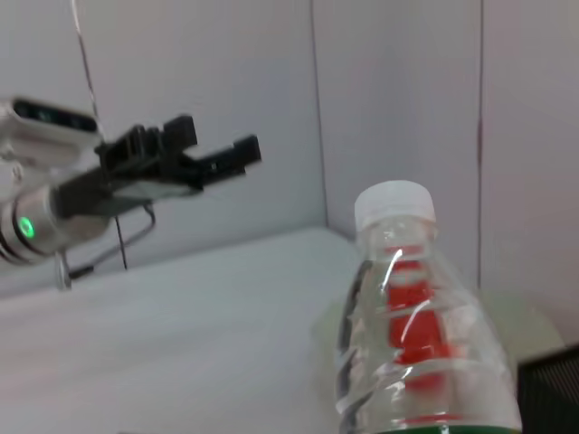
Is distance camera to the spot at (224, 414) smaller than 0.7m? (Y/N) Y
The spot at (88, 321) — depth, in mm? 710mm from the camera.
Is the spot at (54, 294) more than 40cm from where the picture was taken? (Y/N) Y
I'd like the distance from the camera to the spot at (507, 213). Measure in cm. Roughly 60.3cm from the viewpoint.
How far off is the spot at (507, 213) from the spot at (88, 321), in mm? Roughly 528mm.
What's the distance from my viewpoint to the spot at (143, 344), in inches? Maybe 25.2in.
